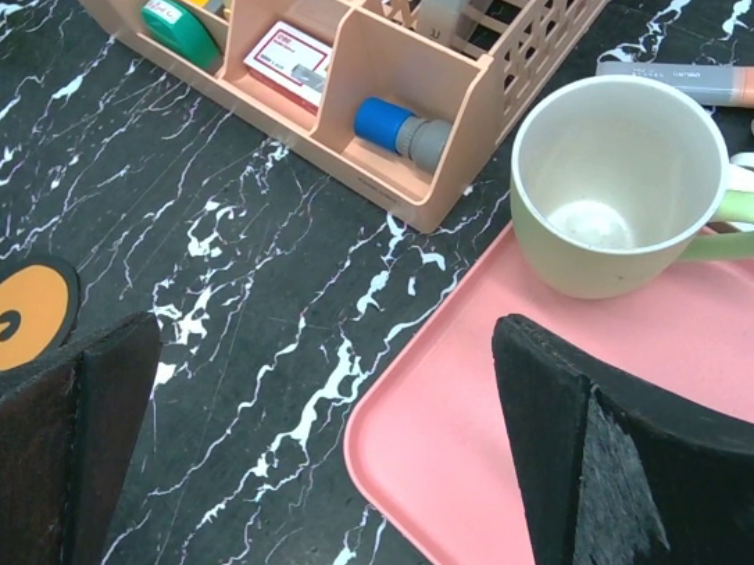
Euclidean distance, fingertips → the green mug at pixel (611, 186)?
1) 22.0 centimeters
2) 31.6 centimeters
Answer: 1
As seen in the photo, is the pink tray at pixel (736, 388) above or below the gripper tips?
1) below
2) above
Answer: 1
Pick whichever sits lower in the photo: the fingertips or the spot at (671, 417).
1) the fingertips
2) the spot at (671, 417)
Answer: 2
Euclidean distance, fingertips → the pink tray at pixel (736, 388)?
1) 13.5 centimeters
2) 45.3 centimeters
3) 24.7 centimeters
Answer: 3
